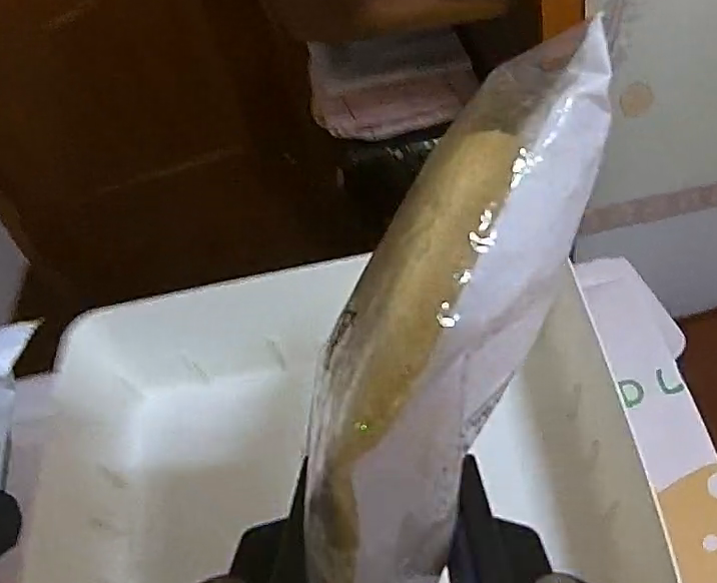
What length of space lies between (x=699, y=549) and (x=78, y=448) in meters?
0.372

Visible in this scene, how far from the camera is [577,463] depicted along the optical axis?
1.069ft

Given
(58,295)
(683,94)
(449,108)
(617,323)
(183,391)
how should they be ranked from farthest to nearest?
(58,295) → (449,108) → (683,94) → (183,391) → (617,323)

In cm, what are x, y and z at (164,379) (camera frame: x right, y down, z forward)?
(-14.0, 6.2, 42.3)

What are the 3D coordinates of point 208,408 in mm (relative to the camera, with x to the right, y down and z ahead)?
(-105, 81, 415)

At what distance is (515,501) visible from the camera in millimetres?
331

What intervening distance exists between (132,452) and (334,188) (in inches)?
46.24

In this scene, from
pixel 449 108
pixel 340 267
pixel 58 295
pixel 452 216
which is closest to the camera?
pixel 452 216

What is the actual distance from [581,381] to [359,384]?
273 millimetres

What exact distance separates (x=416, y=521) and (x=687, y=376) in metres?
1.167

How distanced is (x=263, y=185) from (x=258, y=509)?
1.268 meters

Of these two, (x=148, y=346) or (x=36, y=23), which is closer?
(x=148, y=346)

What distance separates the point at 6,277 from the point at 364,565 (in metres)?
1.668

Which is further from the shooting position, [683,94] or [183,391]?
[683,94]

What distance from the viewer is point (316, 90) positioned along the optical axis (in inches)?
40.28

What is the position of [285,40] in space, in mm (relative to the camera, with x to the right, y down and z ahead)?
(-162, -547, 1252)

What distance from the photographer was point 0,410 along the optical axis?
158 millimetres

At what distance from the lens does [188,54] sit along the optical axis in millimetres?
1254

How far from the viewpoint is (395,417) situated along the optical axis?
0.081m

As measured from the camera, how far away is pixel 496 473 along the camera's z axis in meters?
0.344

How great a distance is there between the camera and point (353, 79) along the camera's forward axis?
40.05 inches

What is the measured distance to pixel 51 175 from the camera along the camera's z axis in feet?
4.660

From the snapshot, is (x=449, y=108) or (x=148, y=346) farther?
(x=449, y=108)
